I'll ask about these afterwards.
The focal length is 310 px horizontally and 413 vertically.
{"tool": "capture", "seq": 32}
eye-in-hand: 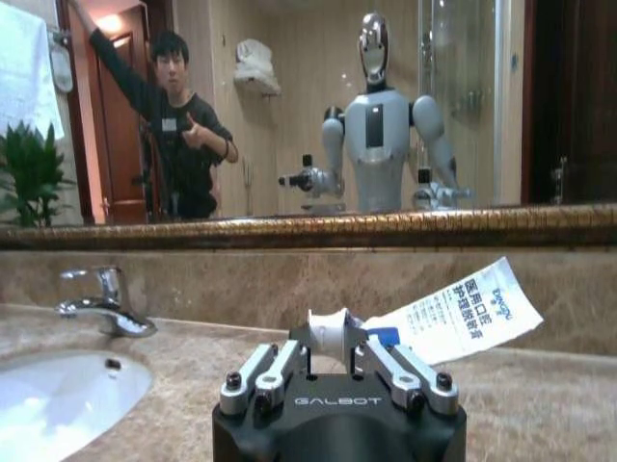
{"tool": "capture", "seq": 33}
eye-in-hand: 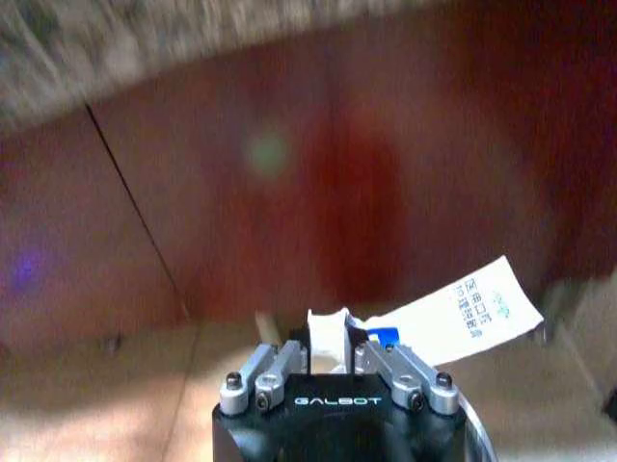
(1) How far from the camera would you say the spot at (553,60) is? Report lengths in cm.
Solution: 32.4 centimeters
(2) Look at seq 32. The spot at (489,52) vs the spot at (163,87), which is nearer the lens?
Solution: the spot at (163,87)
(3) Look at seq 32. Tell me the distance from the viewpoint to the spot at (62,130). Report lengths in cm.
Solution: 151.0 centimeters
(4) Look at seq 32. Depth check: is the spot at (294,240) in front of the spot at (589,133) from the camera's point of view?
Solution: yep
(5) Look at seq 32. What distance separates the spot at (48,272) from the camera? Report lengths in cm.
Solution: 88.6 centimeters
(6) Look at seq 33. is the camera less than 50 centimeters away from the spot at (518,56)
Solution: yep
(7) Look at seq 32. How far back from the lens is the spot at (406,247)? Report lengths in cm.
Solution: 55.3 centimeters
